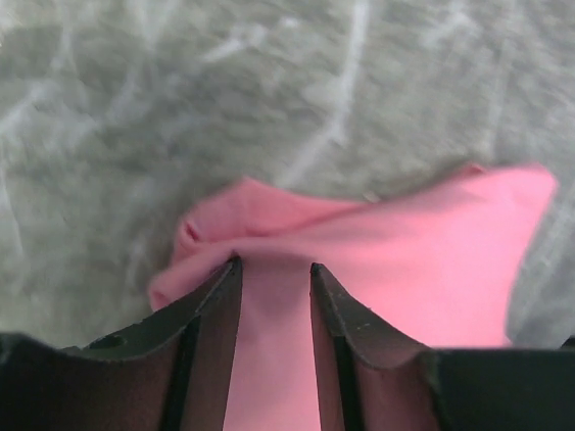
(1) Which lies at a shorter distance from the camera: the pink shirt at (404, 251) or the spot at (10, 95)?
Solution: The spot at (10, 95).
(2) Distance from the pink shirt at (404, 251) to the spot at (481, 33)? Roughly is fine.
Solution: 122mm.
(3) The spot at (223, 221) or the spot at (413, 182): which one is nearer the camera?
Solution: The spot at (223, 221).
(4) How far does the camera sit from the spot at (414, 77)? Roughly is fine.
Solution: 191mm.
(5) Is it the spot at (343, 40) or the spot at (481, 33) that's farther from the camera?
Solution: The spot at (481, 33).
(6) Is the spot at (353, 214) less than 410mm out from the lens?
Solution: Yes.
